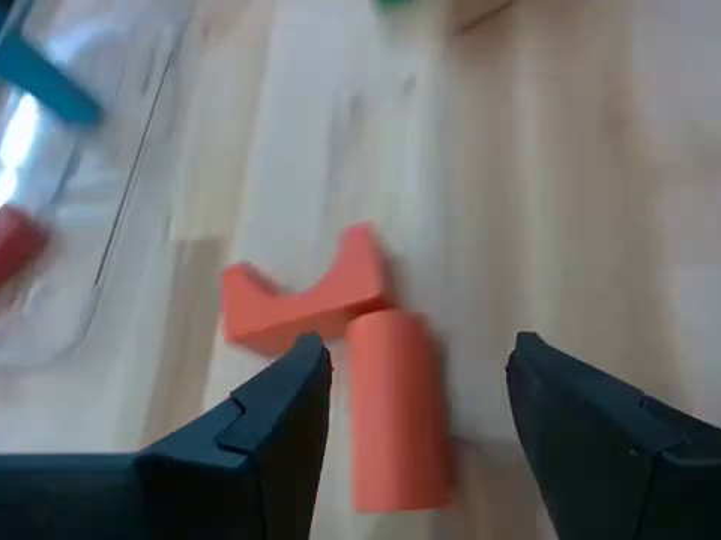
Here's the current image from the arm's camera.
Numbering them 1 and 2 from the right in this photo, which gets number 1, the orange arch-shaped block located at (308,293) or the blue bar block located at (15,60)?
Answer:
the orange arch-shaped block
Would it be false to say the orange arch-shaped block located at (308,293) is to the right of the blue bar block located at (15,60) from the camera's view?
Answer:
no
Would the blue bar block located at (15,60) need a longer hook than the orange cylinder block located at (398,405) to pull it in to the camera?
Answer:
yes
